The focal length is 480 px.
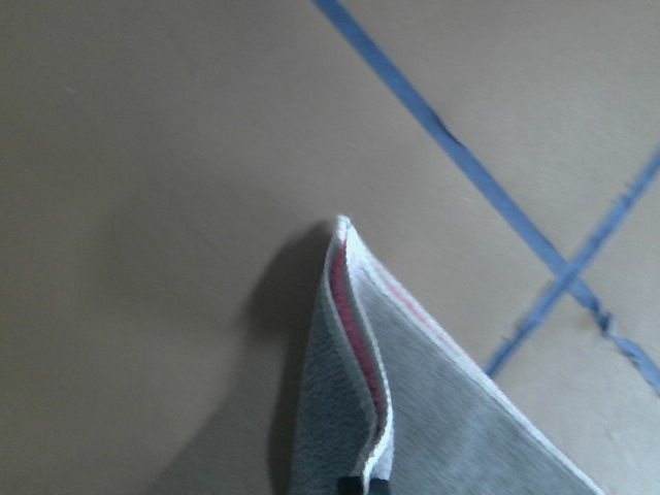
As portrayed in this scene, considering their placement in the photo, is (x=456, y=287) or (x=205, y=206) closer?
(x=205, y=206)

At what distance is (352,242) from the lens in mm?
220

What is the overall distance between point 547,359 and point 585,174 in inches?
3.94

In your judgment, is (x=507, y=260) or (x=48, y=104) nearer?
(x=48, y=104)

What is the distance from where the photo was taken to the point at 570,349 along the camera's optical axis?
25.1 cm

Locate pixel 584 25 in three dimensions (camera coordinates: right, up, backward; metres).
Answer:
(0.137, 0.122, -0.258)

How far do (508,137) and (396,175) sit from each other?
0.066 meters

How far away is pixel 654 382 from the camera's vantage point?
26.4 centimetres

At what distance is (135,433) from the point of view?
7.67 inches

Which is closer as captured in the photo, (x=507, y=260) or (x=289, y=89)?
(x=289, y=89)

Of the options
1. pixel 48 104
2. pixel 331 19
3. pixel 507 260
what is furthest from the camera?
pixel 507 260

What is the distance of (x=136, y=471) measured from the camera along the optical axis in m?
0.194

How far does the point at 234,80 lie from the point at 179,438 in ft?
0.506

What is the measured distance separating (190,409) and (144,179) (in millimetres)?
98

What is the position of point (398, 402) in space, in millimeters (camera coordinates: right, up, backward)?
(31, -70, -221)

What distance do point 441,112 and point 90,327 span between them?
0.185 m

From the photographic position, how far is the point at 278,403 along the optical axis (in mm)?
209

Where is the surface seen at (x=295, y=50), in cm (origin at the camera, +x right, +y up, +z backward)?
(-1.6, 9.1, -21.7)

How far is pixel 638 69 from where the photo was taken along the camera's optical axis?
0.267 m

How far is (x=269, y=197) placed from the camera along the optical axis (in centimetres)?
21.3

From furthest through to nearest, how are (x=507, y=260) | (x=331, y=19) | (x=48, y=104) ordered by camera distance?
(x=507, y=260)
(x=331, y=19)
(x=48, y=104)

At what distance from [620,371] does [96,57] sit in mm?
298

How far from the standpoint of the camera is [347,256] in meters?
0.215
